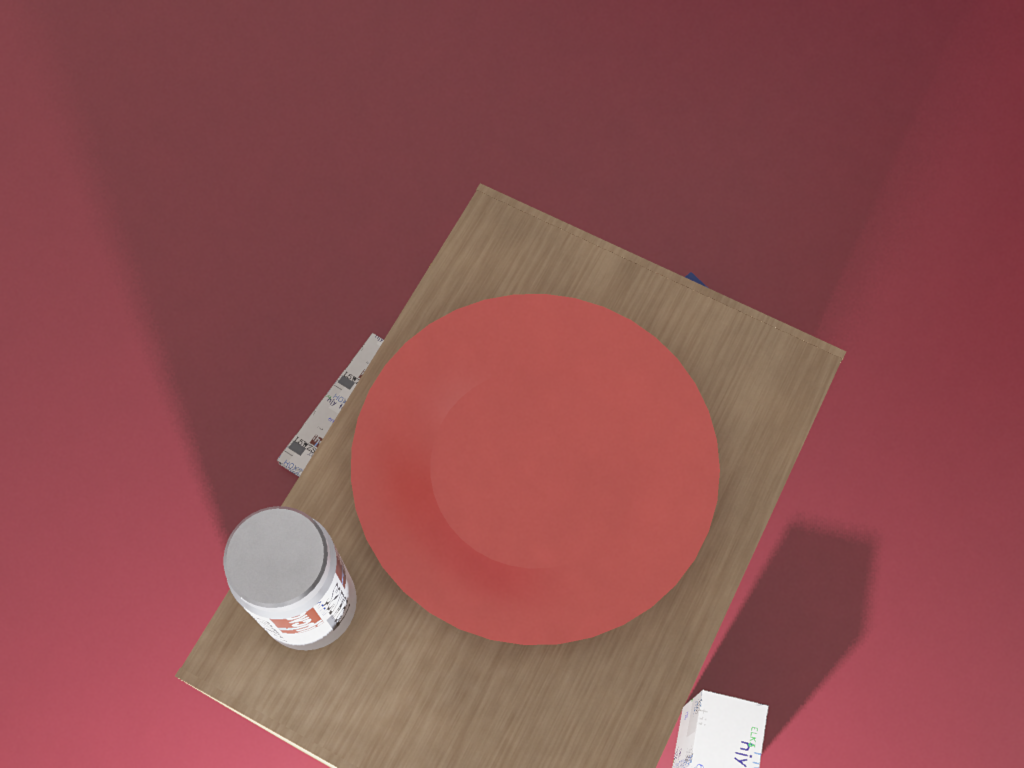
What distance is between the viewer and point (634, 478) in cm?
80.5

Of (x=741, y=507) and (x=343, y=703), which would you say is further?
(x=741, y=507)

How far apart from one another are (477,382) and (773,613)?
0.610 metres

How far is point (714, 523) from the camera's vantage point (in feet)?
2.618

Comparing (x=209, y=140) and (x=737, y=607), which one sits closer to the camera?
(x=737, y=607)

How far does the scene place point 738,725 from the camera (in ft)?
3.666

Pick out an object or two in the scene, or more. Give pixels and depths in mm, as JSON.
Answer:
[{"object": "jar", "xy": [290, 577], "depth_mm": 651}]

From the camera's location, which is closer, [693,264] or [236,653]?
[236,653]

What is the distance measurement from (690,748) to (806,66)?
0.905 m

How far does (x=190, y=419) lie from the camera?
1.370 metres

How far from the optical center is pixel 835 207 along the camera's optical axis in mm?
1485

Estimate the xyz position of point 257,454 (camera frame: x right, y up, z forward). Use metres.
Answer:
(-0.290, -0.080, 1.355)

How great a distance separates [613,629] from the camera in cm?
77.1

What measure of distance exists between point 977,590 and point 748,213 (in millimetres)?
519

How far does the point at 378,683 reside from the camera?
756mm

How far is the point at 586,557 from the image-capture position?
0.784 meters

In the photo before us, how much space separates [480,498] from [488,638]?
0.318 ft

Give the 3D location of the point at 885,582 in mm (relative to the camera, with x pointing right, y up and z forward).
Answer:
(410, -218, 1307)
